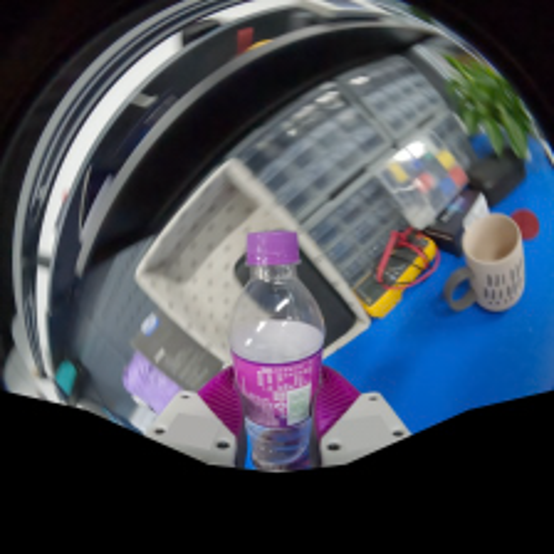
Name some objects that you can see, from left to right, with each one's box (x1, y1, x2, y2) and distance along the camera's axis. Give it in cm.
- purple plastic package: [124, 351, 183, 413], 42.5 cm
- white storage basket: [136, 158, 369, 364], 38.9 cm
- clear plastic box: [232, 82, 391, 223], 32.7 cm
- clear plastic box: [304, 173, 408, 287], 38.9 cm
- yellow multimeter: [354, 235, 438, 319], 32.2 cm

